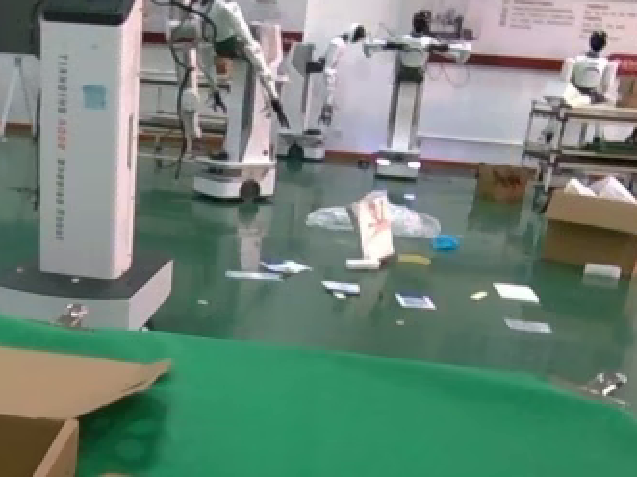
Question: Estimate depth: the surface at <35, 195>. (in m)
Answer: Approximately 5.176 m.

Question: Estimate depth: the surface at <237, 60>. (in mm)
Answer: Approximately 5380 mm.

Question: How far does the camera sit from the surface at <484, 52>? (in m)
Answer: Approximately 6.813 m.

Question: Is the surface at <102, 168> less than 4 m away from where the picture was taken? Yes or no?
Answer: Yes.

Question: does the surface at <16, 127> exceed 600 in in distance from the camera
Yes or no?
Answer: No.

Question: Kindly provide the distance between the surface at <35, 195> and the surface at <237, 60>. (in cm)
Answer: Approximately 169.6 cm.

